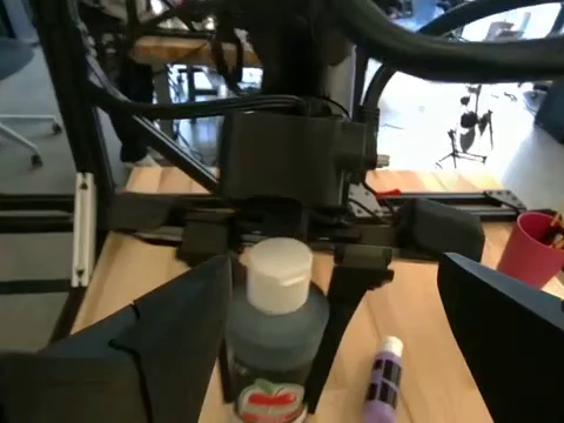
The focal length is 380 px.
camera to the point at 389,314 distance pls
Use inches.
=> 20.3 inches.
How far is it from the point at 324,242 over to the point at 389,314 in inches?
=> 14.2 inches.
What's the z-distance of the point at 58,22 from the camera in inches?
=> 16.9 inches.
